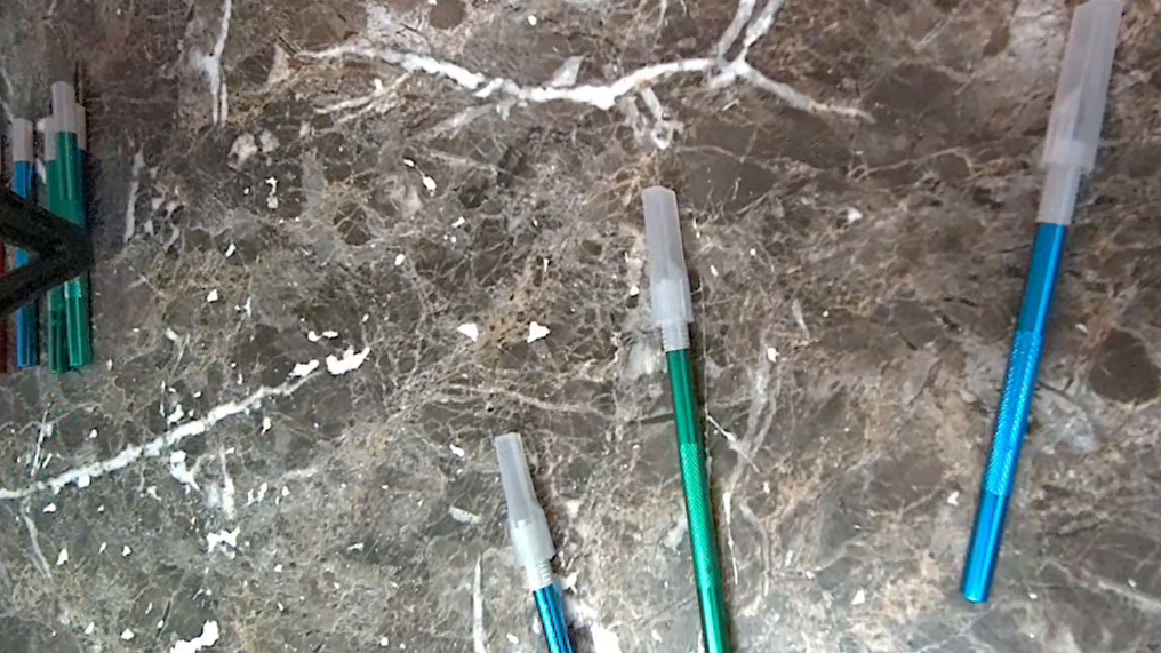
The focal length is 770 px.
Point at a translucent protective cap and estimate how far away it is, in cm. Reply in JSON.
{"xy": [662, 210], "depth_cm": 23.9}
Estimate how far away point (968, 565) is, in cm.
20.3
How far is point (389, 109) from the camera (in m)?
0.30
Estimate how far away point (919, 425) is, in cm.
21.6
